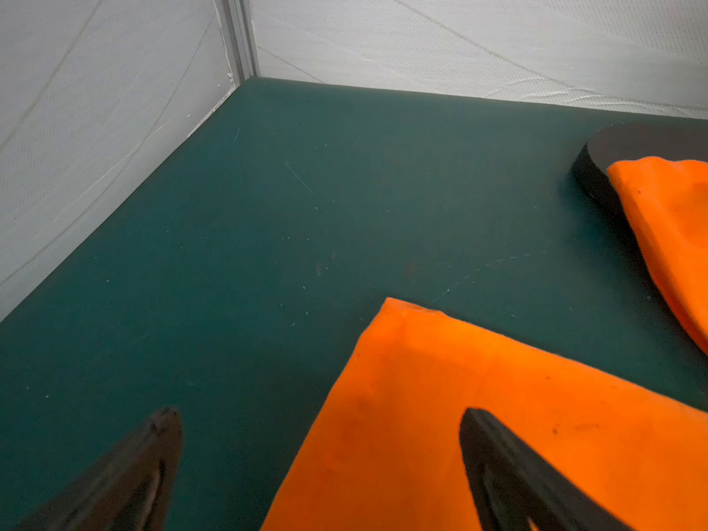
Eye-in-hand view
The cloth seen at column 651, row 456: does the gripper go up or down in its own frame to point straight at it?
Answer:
down
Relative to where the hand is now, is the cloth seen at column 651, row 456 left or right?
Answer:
right
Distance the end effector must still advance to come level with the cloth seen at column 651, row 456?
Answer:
about 1.8 centimeters
